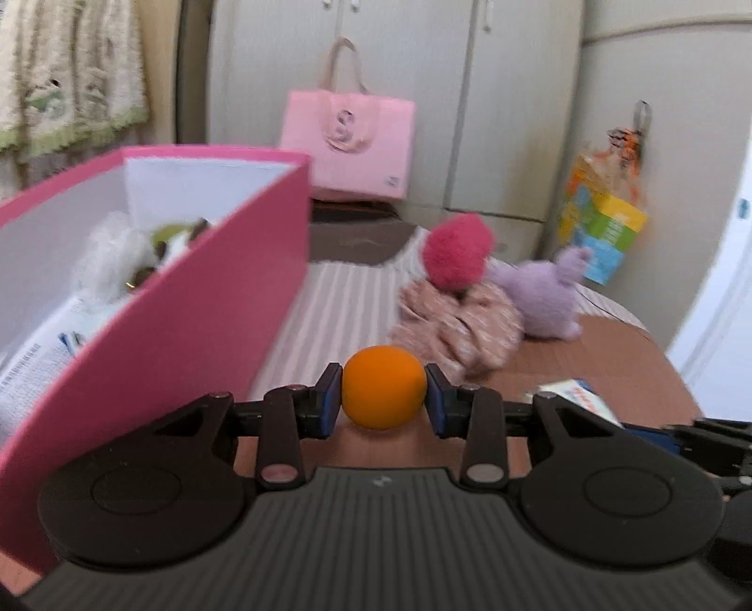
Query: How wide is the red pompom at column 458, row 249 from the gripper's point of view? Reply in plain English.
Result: The width across the red pompom at column 458, row 249 works out to 2.2 inches.
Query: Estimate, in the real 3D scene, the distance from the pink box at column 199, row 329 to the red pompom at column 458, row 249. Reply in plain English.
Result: The pink box at column 199, row 329 and the red pompom at column 458, row 249 sit about 6.6 inches from each other.
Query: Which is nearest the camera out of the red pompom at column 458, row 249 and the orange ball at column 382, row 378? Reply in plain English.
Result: Of the red pompom at column 458, row 249 and the orange ball at column 382, row 378, the lower depth value goes to the orange ball.
